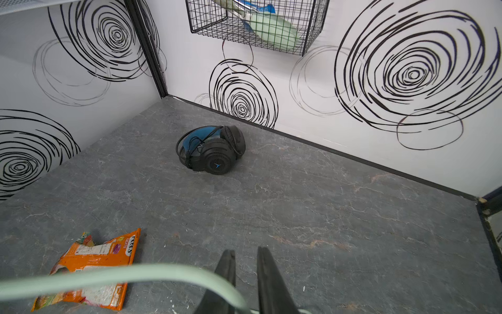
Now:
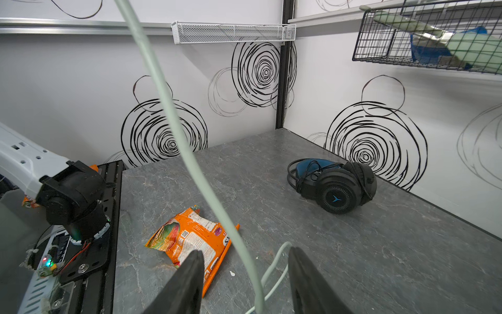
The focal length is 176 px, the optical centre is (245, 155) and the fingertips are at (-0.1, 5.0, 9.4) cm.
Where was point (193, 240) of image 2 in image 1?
[90, 272]
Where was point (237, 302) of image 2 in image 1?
[155, 292]
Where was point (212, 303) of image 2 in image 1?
[132, 307]
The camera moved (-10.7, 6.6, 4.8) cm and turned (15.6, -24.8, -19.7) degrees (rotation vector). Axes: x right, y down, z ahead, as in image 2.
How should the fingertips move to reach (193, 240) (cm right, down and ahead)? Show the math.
Same point in image 1: (90, 272)
Lens distortion: small, but non-square pixels can throw off triangulation
Depth ≈ 32.6 cm
Right of the camera ≈ -9.7 cm
Down from the camera ≈ 14.6 cm
Offset = (right, down, depth) − fingertips = (-9.7, 14.6, 32.6) − (-0.1, 5.0, 9.4) = (-9.6, 9.6, 23.2) cm
If I closed now, would that point be between the fingertips? no
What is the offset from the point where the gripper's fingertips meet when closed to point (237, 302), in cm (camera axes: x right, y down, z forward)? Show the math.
Same point in image 1: (155, 292)
Lens distortion: small, but non-square pixels can throw off triangulation
Depth ≈ 28.3 cm
Right of the camera ≈ -1.3 cm
Down from the camera ≈ 22.2 cm
Offset = (right, down, depth) − fingertips = (-1.3, 22.2, 28.3) − (-0.1, 5.0, 9.4) = (-1.2, 17.2, 18.9) cm
If I closed now, would that point be between the fingertips? no
